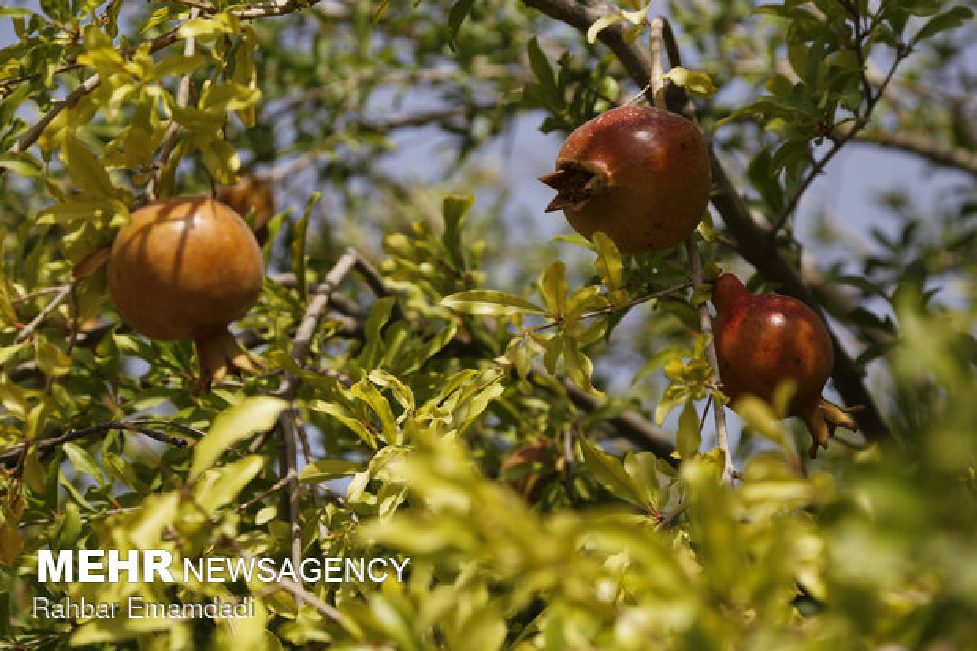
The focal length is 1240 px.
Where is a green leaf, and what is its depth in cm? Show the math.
Pixel: (490, 303)
Opposite edges: (442, 300), (544, 311)
Apparent span = sqrt((544 - 442)^2 + (311 - 300)^2) = 103 px
Real span: about 4.9 cm
Depth = focal length * real span / apparent span = 1240 * 4.9 / 103 = 59.0 cm
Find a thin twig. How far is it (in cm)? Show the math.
Pixel: (692, 249)
Opposite edges: (654, 19), (730, 483)
Apparent span = sqrt((730 - 654)^2 + (483 - 19)^2) = 470 px
Real span: about 24.2 cm
Depth = focal length * real span / apparent span = 1240 * 24.2 / 470 = 63.8 cm
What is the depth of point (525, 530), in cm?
38.6
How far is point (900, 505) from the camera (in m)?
0.37
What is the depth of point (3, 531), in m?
0.57
